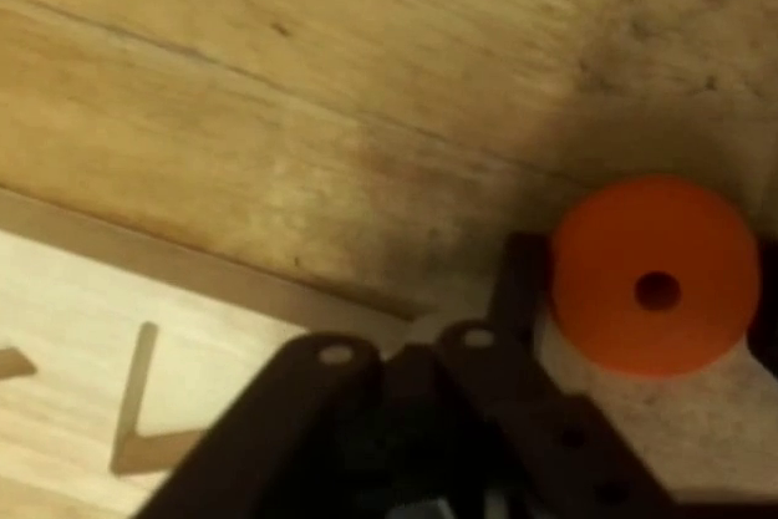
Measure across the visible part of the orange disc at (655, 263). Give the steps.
True size ≈ 3.5 cm
Opposite edges: (655, 176), (655, 376)
Apparent size = 376 − 176 = 200 px
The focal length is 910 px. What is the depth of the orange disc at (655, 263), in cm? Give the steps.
Distance = focal length × true size ÷ apparent size = 910 × 3.5 ÷ 200 = 15.9 cm
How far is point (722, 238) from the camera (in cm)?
15.2
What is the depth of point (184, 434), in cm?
17.9
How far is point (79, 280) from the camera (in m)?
0.159
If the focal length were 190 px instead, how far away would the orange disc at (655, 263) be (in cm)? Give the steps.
Distance = focal length × true size ÷ apparent size = 190 × 3.5 ÷ 200 = 3.3 cm
